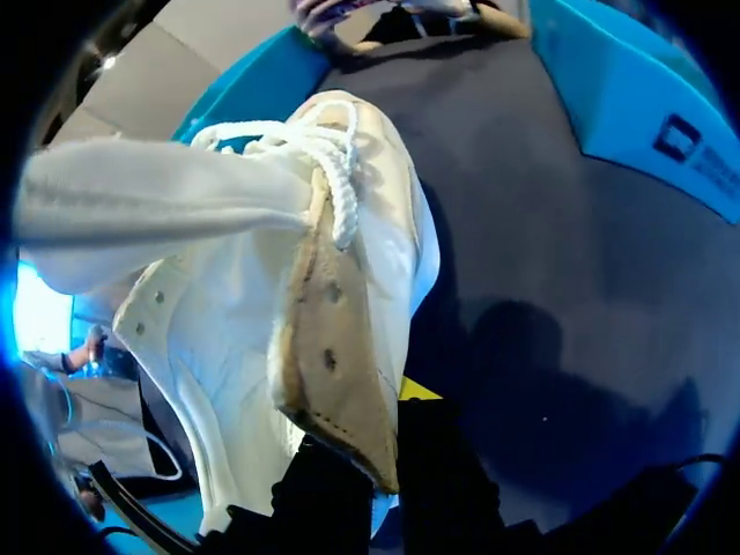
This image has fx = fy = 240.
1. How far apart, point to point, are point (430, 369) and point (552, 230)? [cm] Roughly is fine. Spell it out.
fifteen centimetres
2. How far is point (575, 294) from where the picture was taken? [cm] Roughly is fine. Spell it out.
fifteen centimetres
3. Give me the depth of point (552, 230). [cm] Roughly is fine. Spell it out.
sixteen centimetres
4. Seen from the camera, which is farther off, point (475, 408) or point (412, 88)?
point (412, 88)
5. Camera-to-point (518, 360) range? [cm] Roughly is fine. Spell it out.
fifteen centimetres
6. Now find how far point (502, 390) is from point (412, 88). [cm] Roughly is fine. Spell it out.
thirty-six centimetres
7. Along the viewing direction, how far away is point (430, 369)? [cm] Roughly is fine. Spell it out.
eighteen centimetres
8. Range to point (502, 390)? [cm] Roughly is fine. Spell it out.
fifteen centimetres
